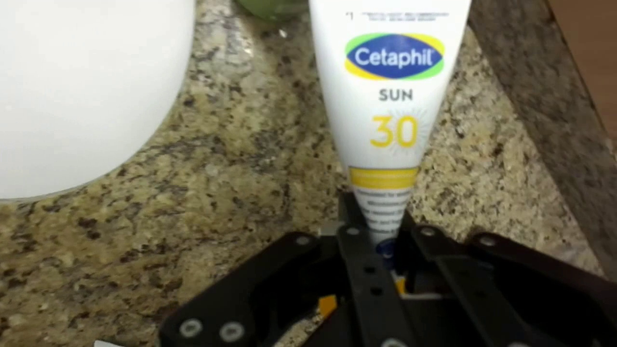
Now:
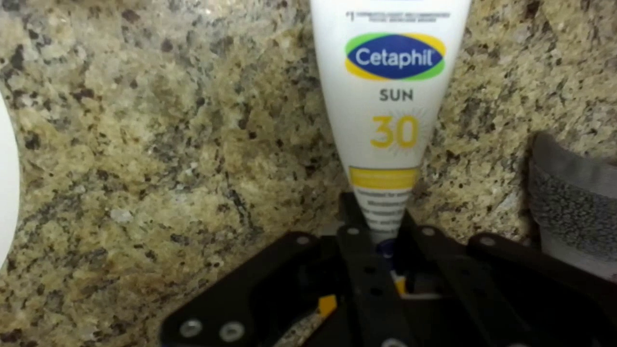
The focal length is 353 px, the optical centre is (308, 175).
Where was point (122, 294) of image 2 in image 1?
[179, 224]
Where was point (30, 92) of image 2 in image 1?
[204, 74]
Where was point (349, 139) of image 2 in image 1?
moved
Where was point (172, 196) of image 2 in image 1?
[248, 171]
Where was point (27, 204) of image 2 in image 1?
[159, 138]
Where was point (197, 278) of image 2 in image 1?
[233, 234]
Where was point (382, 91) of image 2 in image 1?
moved
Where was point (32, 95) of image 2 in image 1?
[204, 76]
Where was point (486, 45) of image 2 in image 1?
[465, 160]
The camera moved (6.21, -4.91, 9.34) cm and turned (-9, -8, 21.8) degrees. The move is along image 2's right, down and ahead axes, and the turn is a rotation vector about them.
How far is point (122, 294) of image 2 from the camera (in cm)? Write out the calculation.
Same point in image 1: (179, 224)
Lens distortion: small
Without the rotation = (179, 224) rotated by (9, 8, -21.8) degrees = (249, 202)
Shift in x = 249 - 122 = 127 px
Pixels from centre = 249 - 308 = -59 px
Depth = (focal length * move right - pixels from centre * move ahead) / shift = (353 * 6.21 - (-59) * 9.34) / 127 = (2192.13 - (-551.06)) / 127 = 2743.19 / 127 = 21.6 cm
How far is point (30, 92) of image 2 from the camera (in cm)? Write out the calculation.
Same point in image 1: (204, 74)
Lens distortion: small
Without the rotation = (204, 74) rotated by (9, 8, -21.8) degrees = (211, 56)
Shift in x = 211 - 30 = 181 px
Pixels from centre = 211 - 308 = -97 px
Depth = (focal length * move right - pixels from centre * move ahead) / shift = (353 * 6.21 - (-97) * 9.34) / 181 = (2192.13 - (-905.98)) / 181 = 3098.11 / 181 = 17.1 cm
